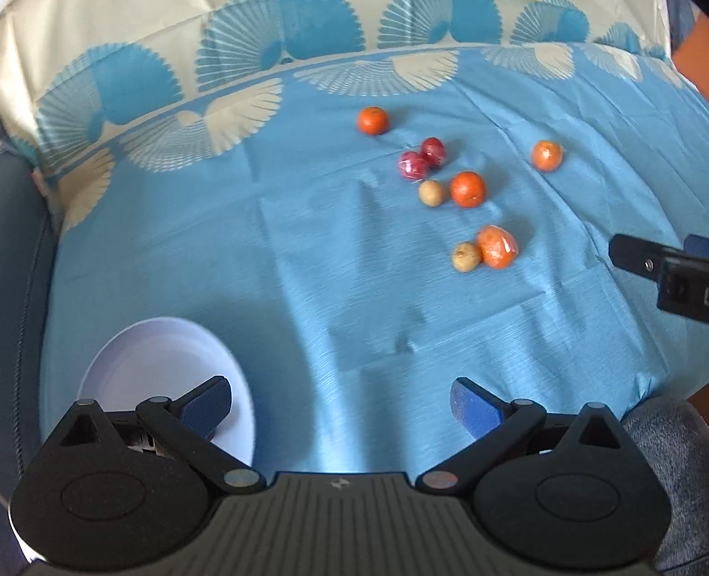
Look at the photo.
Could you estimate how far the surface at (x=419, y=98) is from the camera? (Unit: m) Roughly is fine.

0.41

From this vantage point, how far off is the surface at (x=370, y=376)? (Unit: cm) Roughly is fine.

25

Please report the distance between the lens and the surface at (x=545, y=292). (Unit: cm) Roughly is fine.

28

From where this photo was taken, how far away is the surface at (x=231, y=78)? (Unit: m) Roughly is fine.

0.43

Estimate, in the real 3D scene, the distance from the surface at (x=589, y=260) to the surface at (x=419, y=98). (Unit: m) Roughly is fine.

0.31

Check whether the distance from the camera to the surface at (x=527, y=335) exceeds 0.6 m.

No.

